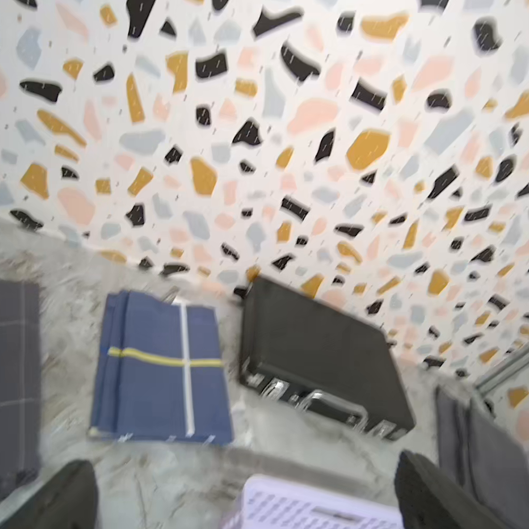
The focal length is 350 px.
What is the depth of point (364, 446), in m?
0.553
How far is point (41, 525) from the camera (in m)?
0.064
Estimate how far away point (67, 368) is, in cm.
42.4
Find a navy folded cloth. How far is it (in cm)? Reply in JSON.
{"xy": [163, 371], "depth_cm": 46.7}
